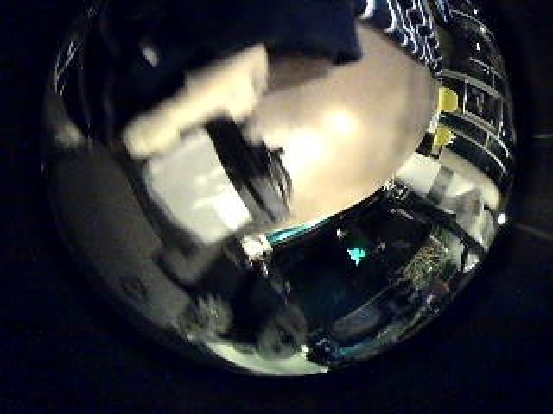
[request] Depth ordering question: point (x=270, y=140) in front of point (x=318, y=181) relative to the camera?
[reply] Yes.
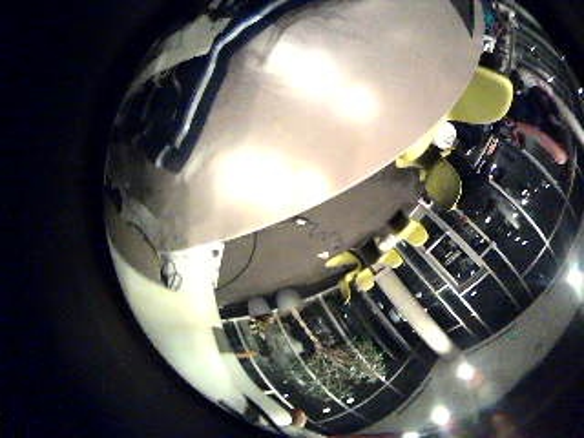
[request] Depth ordering question: point (x=426, y=137) in front of point (x=312, y=75) relative to the camera?
[reply] No.
